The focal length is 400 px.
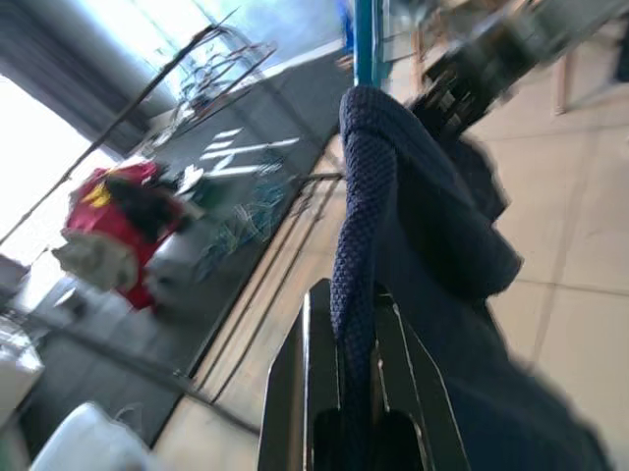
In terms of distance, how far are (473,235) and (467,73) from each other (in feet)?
0.742

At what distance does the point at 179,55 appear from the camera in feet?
4.023

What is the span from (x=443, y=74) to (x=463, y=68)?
0.015 m

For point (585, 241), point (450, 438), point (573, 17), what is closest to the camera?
point (450, 438)

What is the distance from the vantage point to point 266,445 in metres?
0.063

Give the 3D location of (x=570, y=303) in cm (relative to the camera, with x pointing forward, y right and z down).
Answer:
(97.7, 62.2, 17.4)

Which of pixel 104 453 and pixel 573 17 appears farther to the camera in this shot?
pixel 104 453

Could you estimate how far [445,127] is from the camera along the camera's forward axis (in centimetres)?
31.9

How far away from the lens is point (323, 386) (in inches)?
2.60

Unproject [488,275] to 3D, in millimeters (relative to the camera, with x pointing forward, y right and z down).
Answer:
(154, 66, 16)

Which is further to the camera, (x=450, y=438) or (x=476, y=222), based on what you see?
(x=476, y=222)

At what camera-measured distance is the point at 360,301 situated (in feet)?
0.245

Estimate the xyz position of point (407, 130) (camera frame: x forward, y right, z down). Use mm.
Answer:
(97, 22, -25)

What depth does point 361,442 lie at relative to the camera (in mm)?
69

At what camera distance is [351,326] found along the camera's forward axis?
73 millimetres

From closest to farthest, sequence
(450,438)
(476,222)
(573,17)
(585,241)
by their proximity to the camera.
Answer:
(450,438) < (476,222) < (573,17) < (585,241)

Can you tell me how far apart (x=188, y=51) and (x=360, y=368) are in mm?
1380

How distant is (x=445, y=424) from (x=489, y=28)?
1.123ft

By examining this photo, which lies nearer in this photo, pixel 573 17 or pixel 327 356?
pixel 327 356

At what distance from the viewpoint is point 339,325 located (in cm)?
7.4

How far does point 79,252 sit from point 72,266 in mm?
44

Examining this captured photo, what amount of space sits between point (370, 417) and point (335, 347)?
13mm

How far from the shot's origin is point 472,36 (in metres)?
0.321
